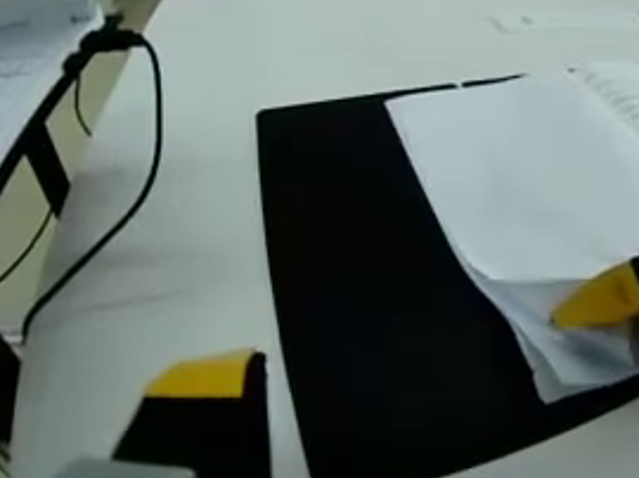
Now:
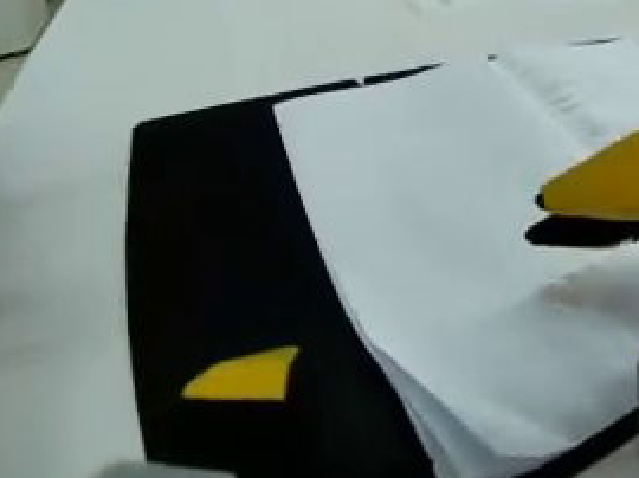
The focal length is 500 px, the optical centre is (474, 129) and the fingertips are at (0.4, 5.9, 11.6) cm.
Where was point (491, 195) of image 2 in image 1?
[577, 183]
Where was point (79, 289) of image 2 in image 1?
[213, 245]
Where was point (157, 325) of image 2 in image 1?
[295, 274]
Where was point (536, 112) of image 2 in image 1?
[611, 118]
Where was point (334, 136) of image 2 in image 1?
[442, 128]
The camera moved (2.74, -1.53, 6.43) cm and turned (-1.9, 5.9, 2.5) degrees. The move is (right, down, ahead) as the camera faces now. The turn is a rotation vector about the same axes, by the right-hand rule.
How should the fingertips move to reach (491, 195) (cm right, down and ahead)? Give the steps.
Match in image 1: (577, 183)
Lens distortion: small
Corrected for the turn = (577, 183) rotated by (1.9, -5.9, -2.5) degrees = (526, 162)
Parallax in x = 526 - 491 = 35 px
Pixels from centre = 526 - 474 = 52 px
Depth = (focal length * move right - pixels from centre * move ahead) / parallax = (500 * 2.74 - 52 * 6.43) / 35 = (1370 - 334.36) / 35 = 1035.64 / 35 = 29.6 cm
Right of the camera = (x - centre x) * depth / focal length = (491 - 474) * 29.6 / 500 = 1.0 cm
Down from the camera = (y - centre y) * depth / focal length = (195 - 129) * 29.6 / 500 = 3.9 cm
From the fingertips = (right, down, depth) - fingertips = (1.0, 3.9, 29.6) - (0.4, 5.9, 11.6) = (0.6, -2.0, 18.0) cm
Between the fingers? no
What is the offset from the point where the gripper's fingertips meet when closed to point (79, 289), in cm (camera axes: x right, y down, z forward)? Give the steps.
Match in image 1: (213, 245)
Lens distortion: too large to triangulate
Estimated depth: about 19.5 cm
Right of the camera: about -21.3 cm
Down from the camera: about 8.7 cm
From the fingertips = (right, down, depth) - fingertips = (-21.3, 8.7, 19.5) - (0.4, 5.9, 11.6) = (-21.7, 2.8, 7.9) cm
Between the fingers? no
